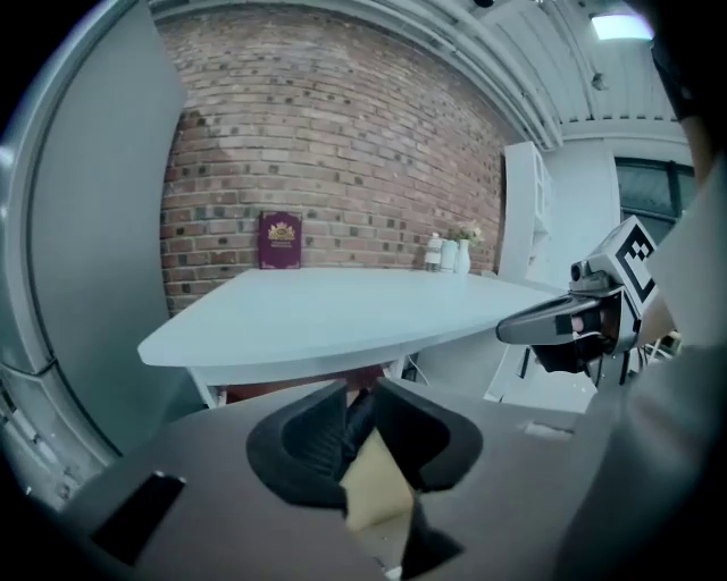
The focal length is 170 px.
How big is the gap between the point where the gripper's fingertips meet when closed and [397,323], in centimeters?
11.9

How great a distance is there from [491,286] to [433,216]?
0.537m

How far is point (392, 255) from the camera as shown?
0.871 m

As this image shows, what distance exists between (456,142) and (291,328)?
1.418m

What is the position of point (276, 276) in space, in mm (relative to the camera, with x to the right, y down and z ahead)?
(-268, -48, 497)

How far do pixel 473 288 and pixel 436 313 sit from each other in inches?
13.63

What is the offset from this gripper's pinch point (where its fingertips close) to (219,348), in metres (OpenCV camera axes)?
(-0.144, 0.001, 0.021)

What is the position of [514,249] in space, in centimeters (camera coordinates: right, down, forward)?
(121.1, -34.4, 110.1)

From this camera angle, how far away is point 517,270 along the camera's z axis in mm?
1089

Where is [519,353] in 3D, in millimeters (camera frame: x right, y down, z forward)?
(834, 331, 700)

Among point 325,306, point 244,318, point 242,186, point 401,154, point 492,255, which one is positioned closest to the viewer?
point 244,318

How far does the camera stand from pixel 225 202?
514 millimetres

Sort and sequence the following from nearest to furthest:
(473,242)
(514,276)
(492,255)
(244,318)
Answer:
(244,318), (473,242), (514,276), (492,255)

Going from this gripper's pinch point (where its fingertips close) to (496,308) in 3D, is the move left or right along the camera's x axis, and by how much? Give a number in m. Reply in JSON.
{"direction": "right", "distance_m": 0.283}

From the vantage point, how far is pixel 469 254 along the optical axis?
113.7 cm

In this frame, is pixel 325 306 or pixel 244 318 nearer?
pixel 244 318

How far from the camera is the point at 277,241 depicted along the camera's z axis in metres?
0.596

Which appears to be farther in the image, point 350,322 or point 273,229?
point 273,229

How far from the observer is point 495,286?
608 mm

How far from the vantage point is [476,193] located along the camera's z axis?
102.5cm

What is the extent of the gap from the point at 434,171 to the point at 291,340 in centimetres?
112.3

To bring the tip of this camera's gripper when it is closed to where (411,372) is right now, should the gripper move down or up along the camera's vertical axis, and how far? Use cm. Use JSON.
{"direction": "down", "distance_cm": 45.1}

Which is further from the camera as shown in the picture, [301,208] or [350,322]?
[301,208]

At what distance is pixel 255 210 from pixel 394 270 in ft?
2.185

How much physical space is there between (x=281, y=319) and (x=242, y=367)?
87 mm

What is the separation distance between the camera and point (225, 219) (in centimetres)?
53.1

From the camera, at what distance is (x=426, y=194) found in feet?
2.824
